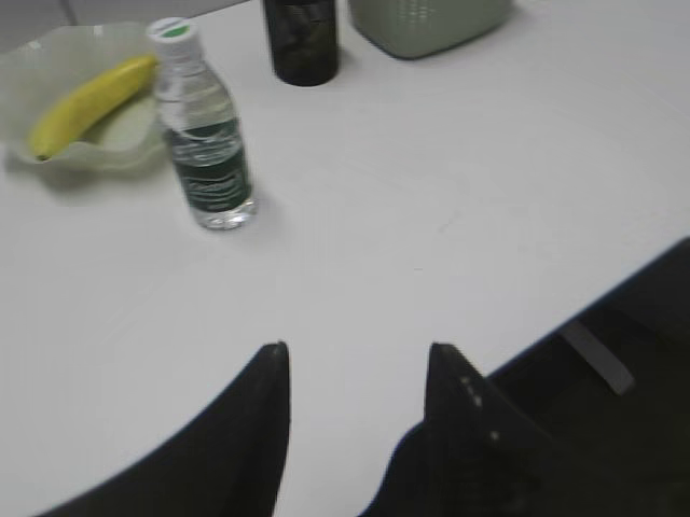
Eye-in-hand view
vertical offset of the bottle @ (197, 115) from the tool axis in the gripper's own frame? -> up: 2.4 centimeters
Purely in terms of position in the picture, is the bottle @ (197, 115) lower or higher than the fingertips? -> higher
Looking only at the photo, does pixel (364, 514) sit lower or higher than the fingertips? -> lower
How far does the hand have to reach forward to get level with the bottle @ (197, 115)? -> around 27.1 centimeters
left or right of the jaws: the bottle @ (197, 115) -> left
